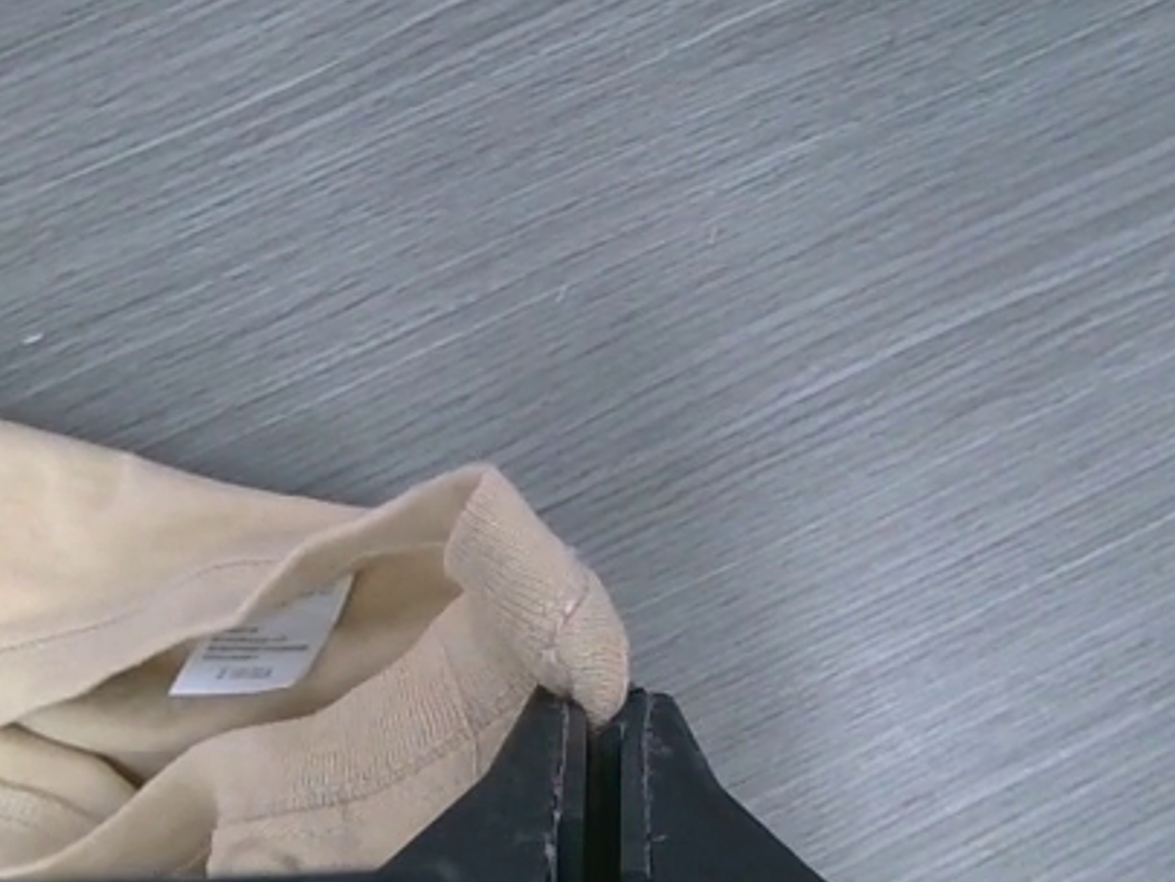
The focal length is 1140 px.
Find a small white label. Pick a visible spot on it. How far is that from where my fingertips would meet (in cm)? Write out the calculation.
Where the fingertips would meet: pixel (612, 724), depth ≈ 14.9 cm
Small white label: pixel (265, 654), depth ≈ 22.8 cm
Ahead = object depth - fingertip depth = 22.8 - 14.9 = 7.9 cm
Right of the fingertips ≈ -7.1 cm
Down from the fingertips ≈ -0.5 cm
Distance = √(ahead² + right² + down²) = √(7.9² + (-7.1)² + (-0.5)²) = 10.6 cm
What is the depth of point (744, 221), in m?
0.274
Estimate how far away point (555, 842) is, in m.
0.093
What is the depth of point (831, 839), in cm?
26.6
